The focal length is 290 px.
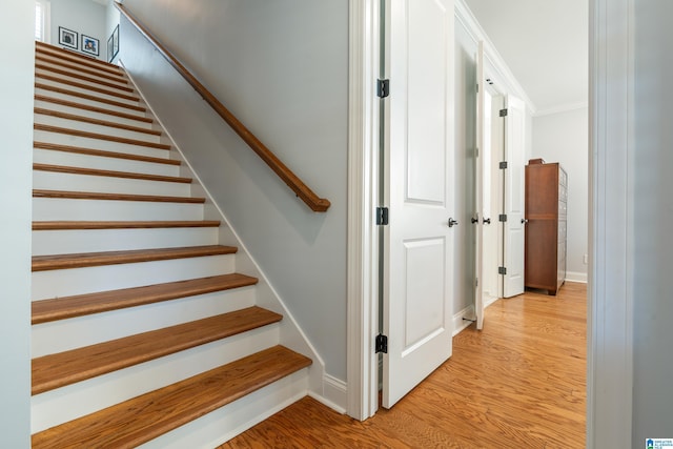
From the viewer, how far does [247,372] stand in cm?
132

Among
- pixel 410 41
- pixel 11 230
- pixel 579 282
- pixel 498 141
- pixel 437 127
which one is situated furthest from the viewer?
pixel 579 282

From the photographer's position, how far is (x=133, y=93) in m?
3.44

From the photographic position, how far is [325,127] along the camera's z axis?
1.41 m

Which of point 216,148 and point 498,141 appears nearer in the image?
point 216,148

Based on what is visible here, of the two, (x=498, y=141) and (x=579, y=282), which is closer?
(x=498, y=141)

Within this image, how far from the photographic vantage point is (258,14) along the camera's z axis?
5.83 ft

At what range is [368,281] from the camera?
1286mm

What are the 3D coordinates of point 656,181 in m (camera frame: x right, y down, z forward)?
(0.70, -0.09, 0.63)

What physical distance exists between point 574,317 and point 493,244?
98cm

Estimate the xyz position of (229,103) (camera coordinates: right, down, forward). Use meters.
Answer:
(-0.75, -0.85, 2.04)

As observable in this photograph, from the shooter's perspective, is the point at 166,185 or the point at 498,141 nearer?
the point at 166,185

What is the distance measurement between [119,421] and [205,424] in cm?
28

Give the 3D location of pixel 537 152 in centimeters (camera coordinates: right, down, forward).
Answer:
(316, -112, 458)

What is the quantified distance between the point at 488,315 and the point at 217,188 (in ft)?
8.53

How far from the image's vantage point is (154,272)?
1573 mm

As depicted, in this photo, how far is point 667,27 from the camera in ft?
2.05

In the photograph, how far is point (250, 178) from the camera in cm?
187

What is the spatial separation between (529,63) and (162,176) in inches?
154

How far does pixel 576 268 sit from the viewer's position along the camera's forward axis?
4250 mm

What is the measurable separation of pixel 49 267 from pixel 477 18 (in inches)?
133

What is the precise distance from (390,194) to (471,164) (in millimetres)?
1590

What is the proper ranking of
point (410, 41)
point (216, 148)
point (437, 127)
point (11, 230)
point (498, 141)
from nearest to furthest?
point (11, 230), point (410, 41), point (437, 127), point (216, 148), point (498, 141)
